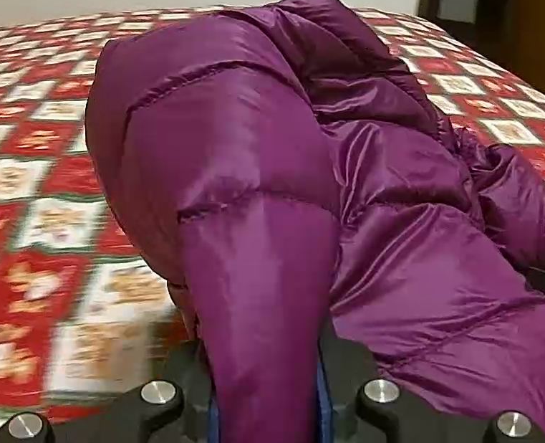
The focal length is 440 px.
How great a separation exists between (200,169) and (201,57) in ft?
0.140

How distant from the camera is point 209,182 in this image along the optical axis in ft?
0.335

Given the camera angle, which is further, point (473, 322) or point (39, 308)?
point (39, 308)

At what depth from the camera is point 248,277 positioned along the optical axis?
0.094m

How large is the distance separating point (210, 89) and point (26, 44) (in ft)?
3.685

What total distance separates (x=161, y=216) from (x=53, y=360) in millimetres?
230

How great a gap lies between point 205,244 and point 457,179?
129 millimetres

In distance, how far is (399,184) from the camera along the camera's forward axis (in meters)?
0.161

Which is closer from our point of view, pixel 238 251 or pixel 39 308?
pixel 238 251

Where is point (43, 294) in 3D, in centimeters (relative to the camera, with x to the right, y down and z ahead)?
(-18.6, 6.2, 32.3)

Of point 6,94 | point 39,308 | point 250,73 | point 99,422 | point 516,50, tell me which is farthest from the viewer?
point 516,50

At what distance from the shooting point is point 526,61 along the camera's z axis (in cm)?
234.3

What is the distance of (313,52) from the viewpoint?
18.5cm

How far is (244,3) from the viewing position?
2.019 metres

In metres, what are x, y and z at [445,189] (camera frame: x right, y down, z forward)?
(0.070, -0.012, 0.170)

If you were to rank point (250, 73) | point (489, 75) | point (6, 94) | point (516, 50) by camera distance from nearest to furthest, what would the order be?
point (250, 73)
point (6, 94)
point (489, 75)
point (516, 50)

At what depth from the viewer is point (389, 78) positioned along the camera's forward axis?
209 mm

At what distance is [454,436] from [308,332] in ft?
0.128

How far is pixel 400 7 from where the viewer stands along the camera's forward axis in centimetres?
214.8

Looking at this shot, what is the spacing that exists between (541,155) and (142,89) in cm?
58.3

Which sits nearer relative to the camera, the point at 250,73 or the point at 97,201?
the point at 250,73

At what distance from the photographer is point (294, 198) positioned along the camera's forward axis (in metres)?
0.110

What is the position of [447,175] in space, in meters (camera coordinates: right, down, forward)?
(0.075, -0.019, 0.177)
